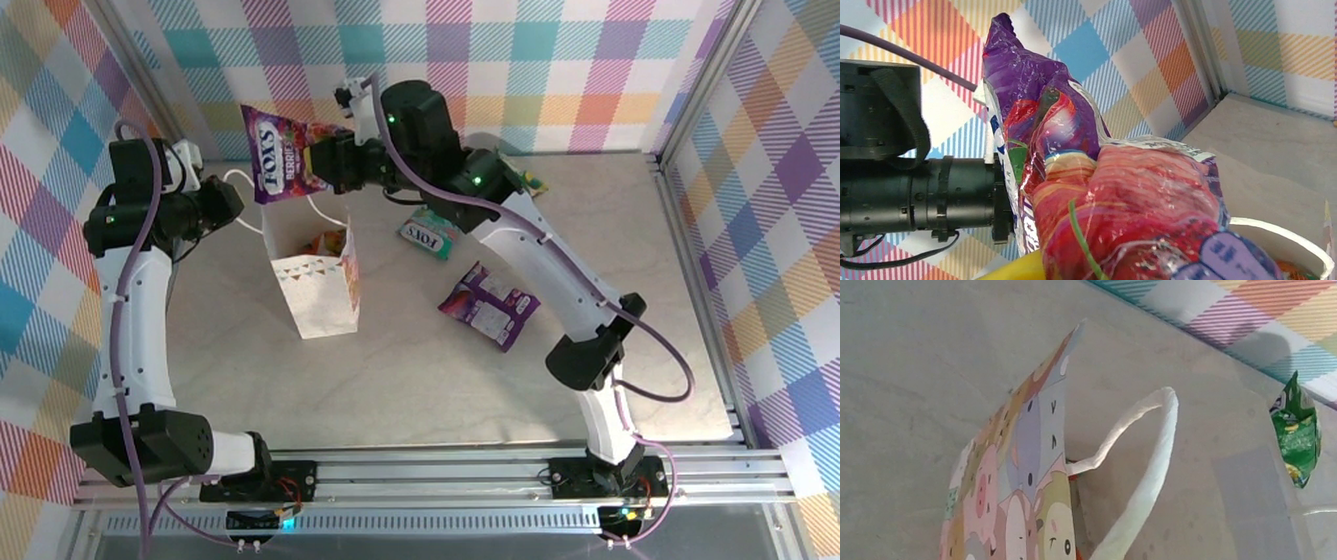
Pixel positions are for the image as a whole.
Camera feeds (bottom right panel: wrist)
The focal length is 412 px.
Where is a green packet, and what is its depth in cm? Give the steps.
Location: (1296, 431)
Endpoints: (1285, 385), (1311, 476)
Span in pixels = √((1311 − 1285)² + (476 − 385)²) = 95 px
Physical span ≈ 13.9 cm
Distance from the camera = focal length × physical span ÷ span in pixels = 412 × 13.9 ÷ 95 = 60.3 cm
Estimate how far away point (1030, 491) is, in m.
0.190
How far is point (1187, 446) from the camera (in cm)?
27.4
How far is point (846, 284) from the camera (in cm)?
40.4
